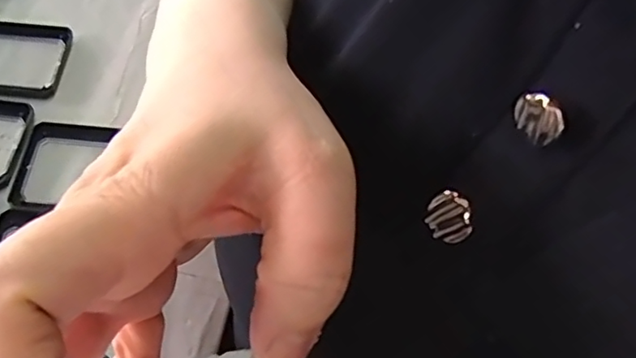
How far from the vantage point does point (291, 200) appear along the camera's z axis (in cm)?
13.5

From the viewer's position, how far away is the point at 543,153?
0.163 metres

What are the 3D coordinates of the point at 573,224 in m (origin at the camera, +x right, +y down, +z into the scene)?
(0.064, 0.013, 0.161)

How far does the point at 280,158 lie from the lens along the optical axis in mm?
138

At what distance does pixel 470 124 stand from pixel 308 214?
0.061m

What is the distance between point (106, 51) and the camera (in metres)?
0.407

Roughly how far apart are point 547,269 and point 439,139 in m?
0.045

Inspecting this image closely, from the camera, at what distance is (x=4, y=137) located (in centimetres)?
33.8

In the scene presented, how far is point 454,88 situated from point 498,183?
0.029 metres

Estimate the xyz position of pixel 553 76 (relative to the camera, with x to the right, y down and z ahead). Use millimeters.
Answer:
(58, -25, 162)

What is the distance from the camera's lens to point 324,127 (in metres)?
0.146

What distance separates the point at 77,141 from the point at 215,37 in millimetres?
212

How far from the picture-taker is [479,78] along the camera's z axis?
17.0cm

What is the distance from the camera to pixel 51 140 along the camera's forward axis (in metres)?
0.340

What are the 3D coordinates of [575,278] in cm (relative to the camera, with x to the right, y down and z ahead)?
(6.5, 2.7, 16.1)

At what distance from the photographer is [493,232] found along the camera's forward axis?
0.167 metres
